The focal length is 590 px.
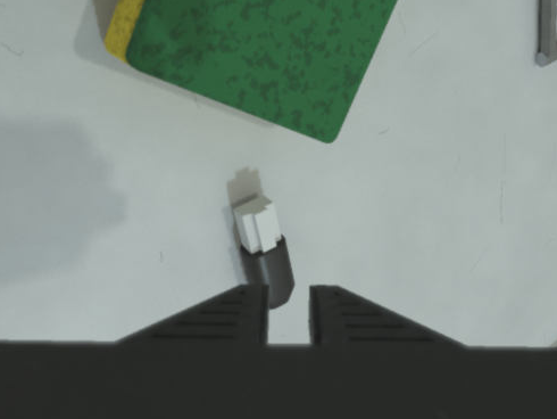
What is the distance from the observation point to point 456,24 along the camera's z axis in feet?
0.699

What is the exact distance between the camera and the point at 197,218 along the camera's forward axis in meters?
0.188

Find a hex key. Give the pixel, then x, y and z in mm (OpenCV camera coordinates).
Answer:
(549, 2), at (106, -81, 226)

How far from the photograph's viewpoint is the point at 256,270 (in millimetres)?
195

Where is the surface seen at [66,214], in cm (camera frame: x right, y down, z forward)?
(-6.0, 0.1, 16.6)

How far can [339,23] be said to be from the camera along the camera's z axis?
15.8 centimetres

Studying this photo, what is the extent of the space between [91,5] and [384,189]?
0.414ft

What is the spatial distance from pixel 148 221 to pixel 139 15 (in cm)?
6.6

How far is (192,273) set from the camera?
196 millimetres

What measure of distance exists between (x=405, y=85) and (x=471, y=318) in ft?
0.449

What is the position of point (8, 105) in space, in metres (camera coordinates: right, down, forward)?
(-0.068, -0.026, 0.148)

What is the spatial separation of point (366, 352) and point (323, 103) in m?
0.111

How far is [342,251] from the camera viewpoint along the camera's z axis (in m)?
0.228

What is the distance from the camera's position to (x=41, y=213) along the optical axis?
16.2cm

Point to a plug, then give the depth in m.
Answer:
(265, 249), 0.192 m

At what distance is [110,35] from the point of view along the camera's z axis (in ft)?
0.484
